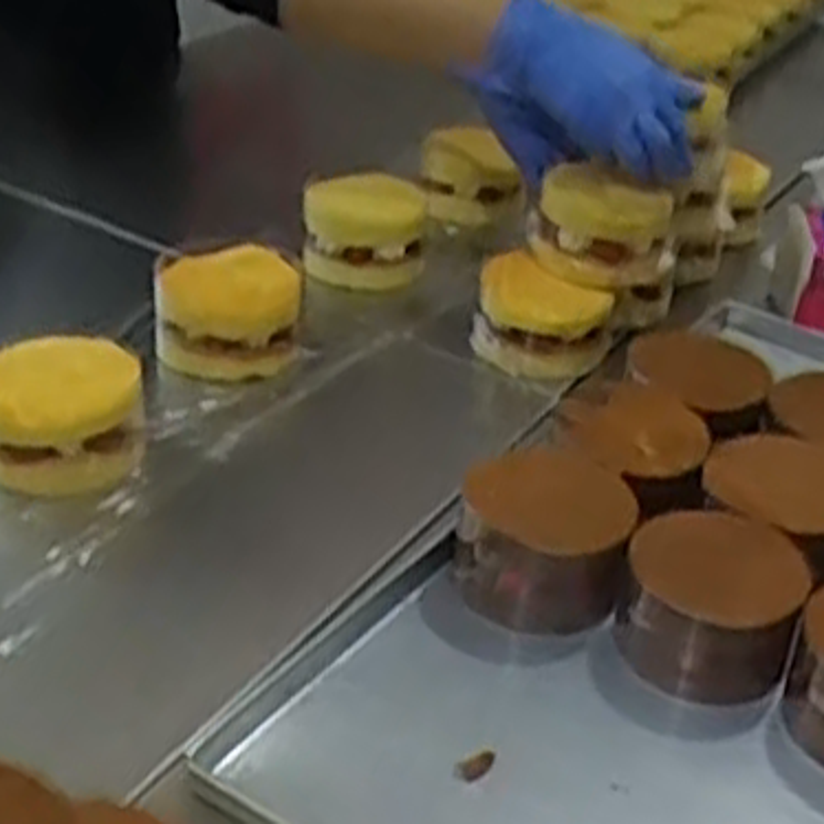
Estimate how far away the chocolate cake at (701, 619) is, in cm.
75.6
